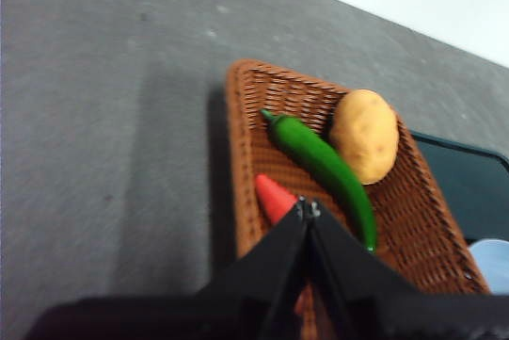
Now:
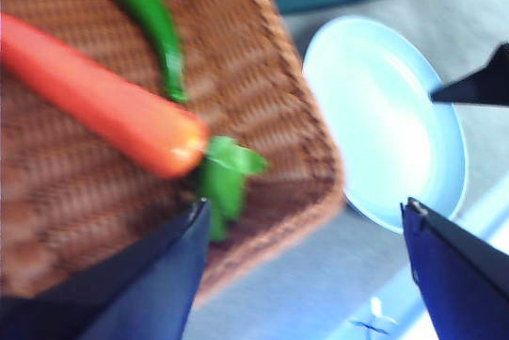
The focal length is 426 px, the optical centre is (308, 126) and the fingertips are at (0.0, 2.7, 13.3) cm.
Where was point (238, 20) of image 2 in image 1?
[423, 224]
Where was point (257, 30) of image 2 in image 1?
[439, 231]
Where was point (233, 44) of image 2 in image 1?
[418, 242]
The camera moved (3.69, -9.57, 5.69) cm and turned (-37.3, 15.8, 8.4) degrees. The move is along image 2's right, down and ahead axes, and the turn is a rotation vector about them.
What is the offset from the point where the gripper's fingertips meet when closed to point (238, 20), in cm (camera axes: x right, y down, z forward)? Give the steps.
In image 1: (423, 224)
Lens distortion: small
Corrected for the turn = (423, 224) rotated by (37.3, -15.8, -8.4) degrees = (295, -76)
Parallax in y = -76 - 20 = -96 px
Pixels from centre = -76 - 126 = -202 px
Depth = (focal length * move down - pixels from centre * move ahead) / parallax = (426 * (-9.57) - (-202) * 5.69) / (-96) = (-4076.82 - (-1149.38)) / (-96) = -2927.44 / (-96) = 30.5 cm
Right of the camera = (x - centre x) * depth / focal length = (238 - 308) * 30.5 / 426 = -5.0 cm
Down from the camera = (y - centre y) * depth / focal length = (20 - 126) * 30.5 / 426 = -7.6 cm
From the fingertips = (right, down, depth) - fingertips = (-5.0, -7.6, 30.5) - (0.0, 2.7, 13.3) = (-5.0, -10.3, 17.2) cm
If I closed now, would that point be between the fingertips? no
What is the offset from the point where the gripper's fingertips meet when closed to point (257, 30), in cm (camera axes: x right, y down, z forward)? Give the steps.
In image 1: (439, 231)
Lens distortion: small
Corrected for the turn = (439, 231) rotated by (37.3, -15.8, -8.4) degrees = (311, -71)
Parallax in y = -71 - 30 = -101 px
Pixels from centre = -71 - 126 = -197 px
Depth = (focal length * move down - pixels from centre * move ahead) / parallax = (426 * (-9.57) - (-197) * 5.69) / (-101) = (-4076.82 - (-1120.93)) / (-101) = -2955.89 / (-101) = 29.3 cm
Right of the camera = (x - centre x) * depth / focal length = (257 - 308) * 29.3 / 426 = -3.5 cm
Down from the camera = (y - centre y) * depth / focal length = (30 - 126) * 29.3 / 426 = -6.6 cm
From the fingertips = (right, down, depth) - fingertips = (-3.5, -6.6, 29.3) - (0.0, 2.7, 13.3) = (-3.5, -9.3, 16.0) cm
If I closed now, would that point be between the fingertips? no
